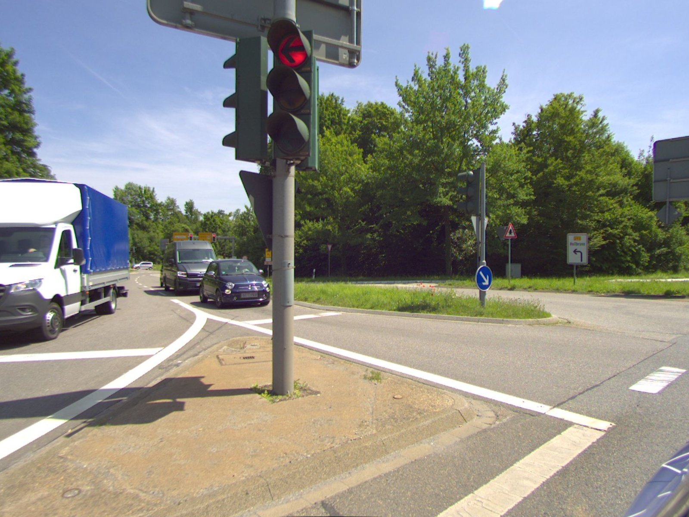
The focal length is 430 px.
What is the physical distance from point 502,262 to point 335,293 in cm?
2765

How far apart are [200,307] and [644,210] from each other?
37.4 metres

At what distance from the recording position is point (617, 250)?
113 ft

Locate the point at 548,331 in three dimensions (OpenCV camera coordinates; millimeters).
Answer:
(3829, 1319, 8157)

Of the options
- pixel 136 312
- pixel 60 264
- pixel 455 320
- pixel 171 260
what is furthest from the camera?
pixel 171 260

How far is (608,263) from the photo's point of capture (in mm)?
33692

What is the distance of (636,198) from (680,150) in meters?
22.6

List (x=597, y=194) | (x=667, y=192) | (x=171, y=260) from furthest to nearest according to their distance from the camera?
(x=597, y=194)
(x=171, y=260)
(x=667, y=192)

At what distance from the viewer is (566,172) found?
32477mm

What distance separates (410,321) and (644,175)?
38878mm

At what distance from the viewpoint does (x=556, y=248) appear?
33.4 meters

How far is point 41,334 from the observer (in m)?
7.65

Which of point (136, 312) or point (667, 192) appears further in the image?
point (667, 192)

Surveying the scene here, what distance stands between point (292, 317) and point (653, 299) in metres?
11.5

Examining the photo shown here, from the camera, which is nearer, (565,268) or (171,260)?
(171,260)

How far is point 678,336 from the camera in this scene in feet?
25.1

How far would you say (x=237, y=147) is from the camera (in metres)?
4.02

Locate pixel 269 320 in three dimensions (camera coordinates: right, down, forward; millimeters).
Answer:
(-1737, 1382, 9817)

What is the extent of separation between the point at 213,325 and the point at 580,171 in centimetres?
3150

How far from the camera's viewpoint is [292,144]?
153 inches

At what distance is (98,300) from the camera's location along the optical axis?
10.6m

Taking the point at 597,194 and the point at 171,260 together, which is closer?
the point at 171,260

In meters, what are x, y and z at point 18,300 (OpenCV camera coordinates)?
(-5.49, 0.69, 7.05)
